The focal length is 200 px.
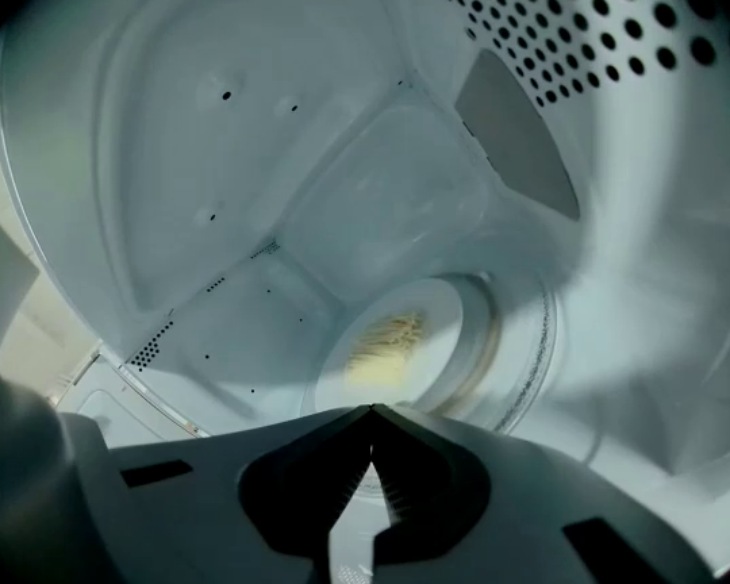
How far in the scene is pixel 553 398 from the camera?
0.058m

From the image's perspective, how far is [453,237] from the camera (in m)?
0.235

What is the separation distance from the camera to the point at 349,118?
168 millimetres

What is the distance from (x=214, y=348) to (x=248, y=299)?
8.0 cm

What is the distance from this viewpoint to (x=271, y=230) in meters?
0.267

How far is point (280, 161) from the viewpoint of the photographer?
0.170 metres

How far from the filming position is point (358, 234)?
0.895ft

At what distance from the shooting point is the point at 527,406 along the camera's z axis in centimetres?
6.3

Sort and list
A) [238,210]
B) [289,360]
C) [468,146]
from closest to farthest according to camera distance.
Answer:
[468,146] → [238,210] → [289,360]

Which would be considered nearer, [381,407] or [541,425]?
[541,425]

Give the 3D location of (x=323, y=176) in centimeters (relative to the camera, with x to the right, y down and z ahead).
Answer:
(-5.1, -14.3, 23.5)

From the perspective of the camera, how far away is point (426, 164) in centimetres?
20.1

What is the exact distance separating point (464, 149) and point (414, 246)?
5.06 inches

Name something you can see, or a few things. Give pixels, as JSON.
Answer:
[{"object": "glass turntable", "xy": [533, 346]}]

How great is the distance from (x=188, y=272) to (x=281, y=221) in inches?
5.64

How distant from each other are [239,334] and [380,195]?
0.783 ft

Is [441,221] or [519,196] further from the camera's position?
[441,221]

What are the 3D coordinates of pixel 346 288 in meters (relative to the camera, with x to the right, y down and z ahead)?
(-0.029, -0.006, 0.327)
